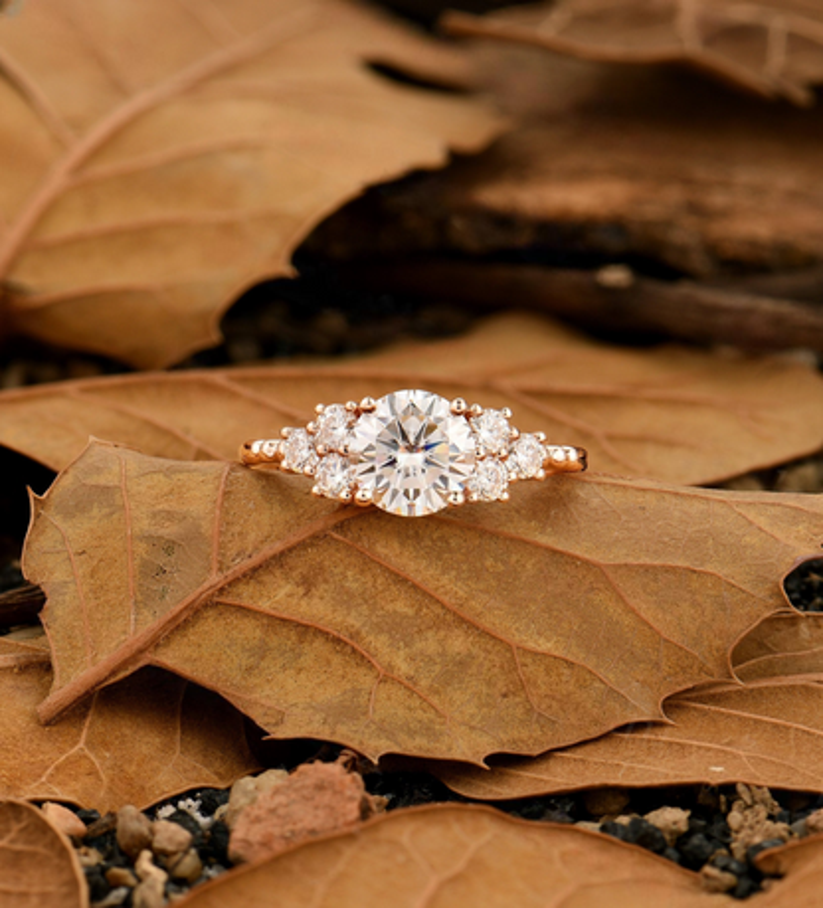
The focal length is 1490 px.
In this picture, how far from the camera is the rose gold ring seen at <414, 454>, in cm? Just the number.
8.4

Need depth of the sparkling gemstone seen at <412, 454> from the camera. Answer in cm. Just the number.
8.4

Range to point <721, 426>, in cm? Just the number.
9.6

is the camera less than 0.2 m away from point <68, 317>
Yes.

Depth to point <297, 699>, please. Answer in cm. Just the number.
7.6

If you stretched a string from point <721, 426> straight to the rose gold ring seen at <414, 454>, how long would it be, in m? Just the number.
0.023

